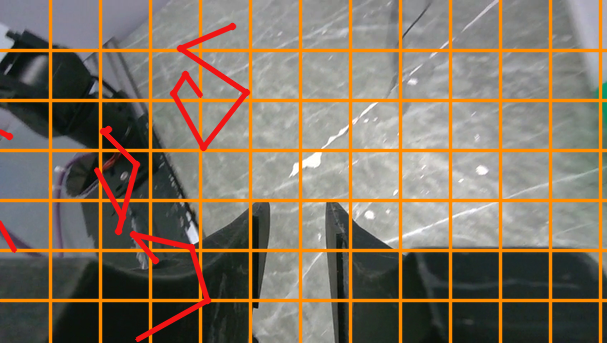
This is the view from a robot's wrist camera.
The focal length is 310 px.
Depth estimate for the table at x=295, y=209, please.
About 0.289 meters.
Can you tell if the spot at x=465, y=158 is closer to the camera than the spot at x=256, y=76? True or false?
True.
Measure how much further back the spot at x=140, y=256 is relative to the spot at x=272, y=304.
About 0.067 meters.
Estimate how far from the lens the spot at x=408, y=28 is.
About 0.340 meters.
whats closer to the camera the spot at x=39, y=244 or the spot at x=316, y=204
The spot at x=316, y=204.
